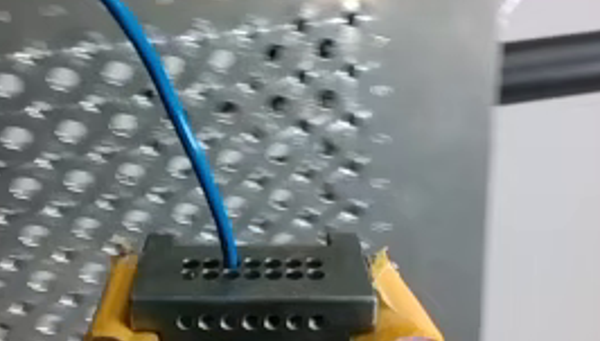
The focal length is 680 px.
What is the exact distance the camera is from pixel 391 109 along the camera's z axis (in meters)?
0.28

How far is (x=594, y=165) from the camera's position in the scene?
352 millimetres

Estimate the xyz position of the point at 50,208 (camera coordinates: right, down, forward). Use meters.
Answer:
(-0.097, 0.015, 0.259)

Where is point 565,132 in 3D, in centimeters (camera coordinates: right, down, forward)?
(12.7, -1.8, 34.2)

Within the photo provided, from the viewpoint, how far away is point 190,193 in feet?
0.89

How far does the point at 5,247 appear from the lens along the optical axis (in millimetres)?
258

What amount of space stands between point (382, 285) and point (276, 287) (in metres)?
0.02

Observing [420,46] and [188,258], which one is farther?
[420,46]

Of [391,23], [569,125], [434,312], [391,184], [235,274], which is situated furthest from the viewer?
[569,125]

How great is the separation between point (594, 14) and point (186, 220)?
8.41 inches

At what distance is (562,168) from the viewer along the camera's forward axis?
1.140 ft

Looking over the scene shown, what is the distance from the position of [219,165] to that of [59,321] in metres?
0.09

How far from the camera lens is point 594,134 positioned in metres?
0.35

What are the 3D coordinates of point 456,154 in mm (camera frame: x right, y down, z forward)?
(66, -7, 295)

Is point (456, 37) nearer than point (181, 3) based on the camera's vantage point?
No

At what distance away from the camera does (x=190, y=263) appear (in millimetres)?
119

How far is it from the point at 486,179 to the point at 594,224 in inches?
3.76

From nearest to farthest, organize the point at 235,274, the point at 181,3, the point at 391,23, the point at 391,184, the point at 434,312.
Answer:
the point at 235,274, the point at 181,3, the point at 391,23, the point at 391,184, the point at 434,312

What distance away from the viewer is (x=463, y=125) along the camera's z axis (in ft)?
0.96

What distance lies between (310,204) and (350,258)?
0.16m

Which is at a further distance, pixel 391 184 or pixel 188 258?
pixel 391 184

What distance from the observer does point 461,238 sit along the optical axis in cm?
30.9

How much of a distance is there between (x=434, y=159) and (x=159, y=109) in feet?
0.39
